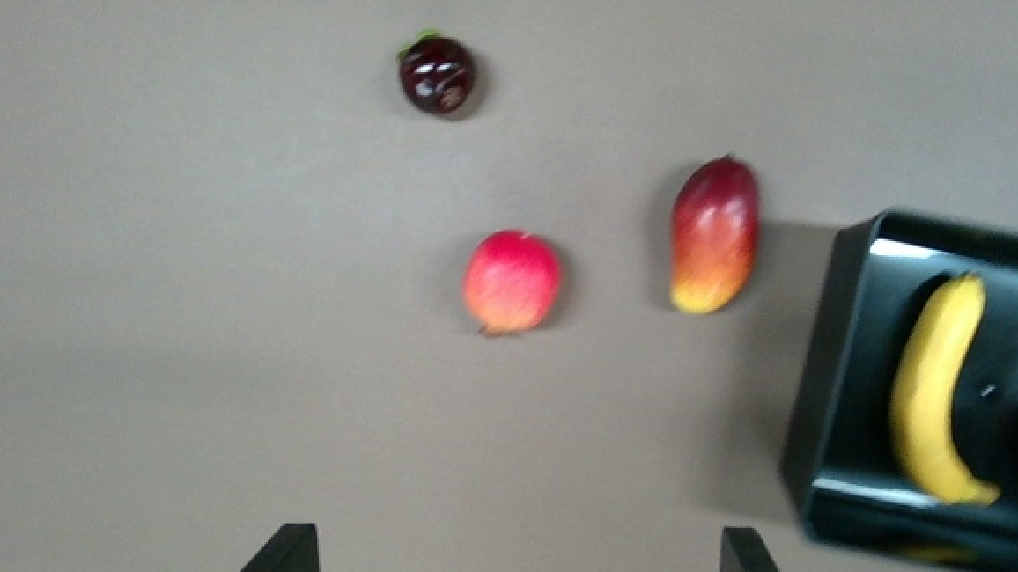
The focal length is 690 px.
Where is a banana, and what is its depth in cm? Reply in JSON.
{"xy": [934, 354], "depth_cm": 52.4}
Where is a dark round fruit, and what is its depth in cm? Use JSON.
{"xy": [437, 67], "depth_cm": 51.9}
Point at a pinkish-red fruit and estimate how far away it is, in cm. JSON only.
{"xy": [511, 280], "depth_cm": 50.9}
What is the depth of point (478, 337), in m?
0.585
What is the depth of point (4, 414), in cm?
62.2
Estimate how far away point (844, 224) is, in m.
0.559
